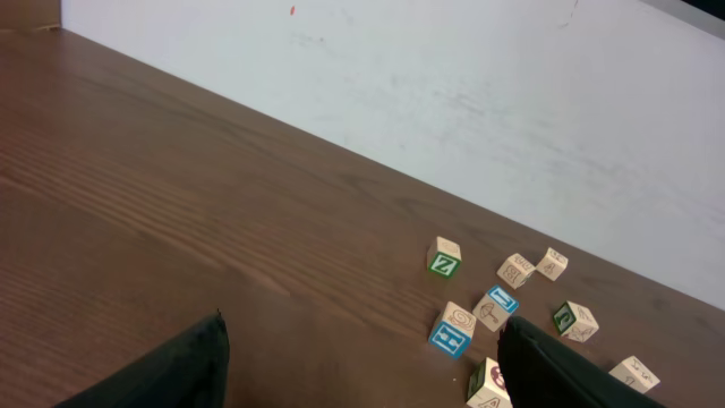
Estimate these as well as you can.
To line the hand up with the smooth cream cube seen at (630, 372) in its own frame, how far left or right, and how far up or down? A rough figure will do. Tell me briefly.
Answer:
It's 27 centimetres right and 24 centimetres down.
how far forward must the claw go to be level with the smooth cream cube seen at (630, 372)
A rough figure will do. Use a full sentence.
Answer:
The smooth cream cube seen at (630, 372) lies ahead of the gripper tips, along the gripper axis, by 18 centimetres.
